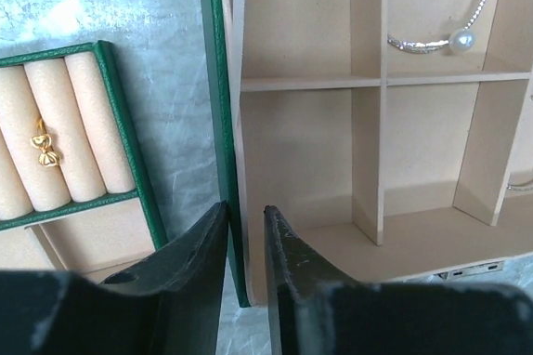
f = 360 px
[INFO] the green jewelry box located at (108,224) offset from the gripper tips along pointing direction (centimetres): 1.4
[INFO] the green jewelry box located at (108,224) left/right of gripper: left
